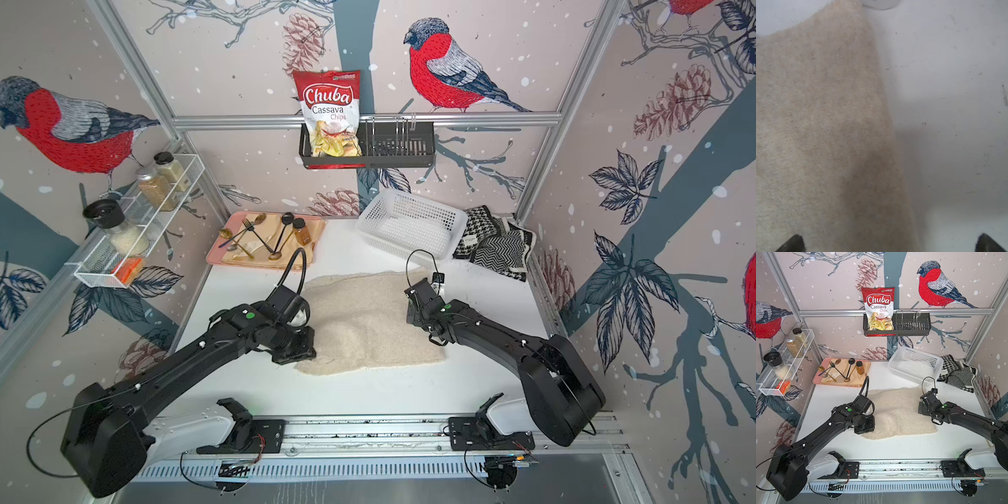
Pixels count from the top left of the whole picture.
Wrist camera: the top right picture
<question>How much should the hand move up or down, in its own frame, to line up with the scarf near (759, 138)? Measure in inches.</question>
<answer>up: 1.1</answer>
<question>Teleop check — nudging the hand 1 inch forward, would it still be short of the scarf near (759, 138)?</question>
<answer>yes</answer>
<question>How far is the scarf near (759, 138) laterally from where the fingertips are? Measure in inches.</question>
<answer>left: 4.1</answer>
